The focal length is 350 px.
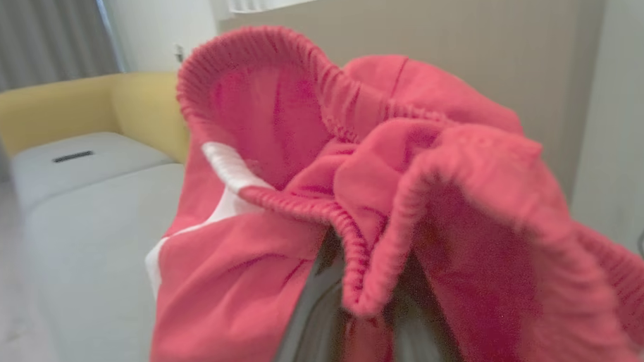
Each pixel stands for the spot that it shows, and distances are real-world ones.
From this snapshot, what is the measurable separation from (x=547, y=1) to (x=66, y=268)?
1169mm

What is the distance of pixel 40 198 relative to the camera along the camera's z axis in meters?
1.266

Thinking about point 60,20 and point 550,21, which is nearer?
point 550,21

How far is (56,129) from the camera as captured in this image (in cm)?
236.2

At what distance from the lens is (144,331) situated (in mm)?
573

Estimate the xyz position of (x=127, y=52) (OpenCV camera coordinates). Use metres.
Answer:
(-1.498, -0.999, 2.854)

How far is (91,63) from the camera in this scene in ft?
10.539

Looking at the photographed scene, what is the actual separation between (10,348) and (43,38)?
2.786m

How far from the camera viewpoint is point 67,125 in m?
2.386

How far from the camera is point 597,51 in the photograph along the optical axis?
0.780 m

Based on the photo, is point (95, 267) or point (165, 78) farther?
point (165, 78)

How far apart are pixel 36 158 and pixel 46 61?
1.622 metres

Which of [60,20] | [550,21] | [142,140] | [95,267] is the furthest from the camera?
[60,20]

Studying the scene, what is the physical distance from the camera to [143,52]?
2604mm

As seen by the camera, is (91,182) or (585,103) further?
(91,182)

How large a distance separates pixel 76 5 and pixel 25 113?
1336 mm

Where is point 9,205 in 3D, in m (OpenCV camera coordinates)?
(-2.043, 0.161, 2.415)

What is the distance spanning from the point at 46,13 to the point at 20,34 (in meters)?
0.259

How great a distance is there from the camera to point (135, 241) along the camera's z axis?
2.782 feet

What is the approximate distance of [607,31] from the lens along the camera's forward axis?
0.757m

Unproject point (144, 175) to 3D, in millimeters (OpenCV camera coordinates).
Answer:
(-655, -19, 1355)

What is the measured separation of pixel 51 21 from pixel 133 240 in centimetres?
308.6

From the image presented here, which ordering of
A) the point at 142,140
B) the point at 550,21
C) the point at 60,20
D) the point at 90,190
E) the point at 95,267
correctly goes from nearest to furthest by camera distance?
the point at 550,21 < the point at 95,267 < the point at 90,190 < the point at 142,140 < the point at 60,20
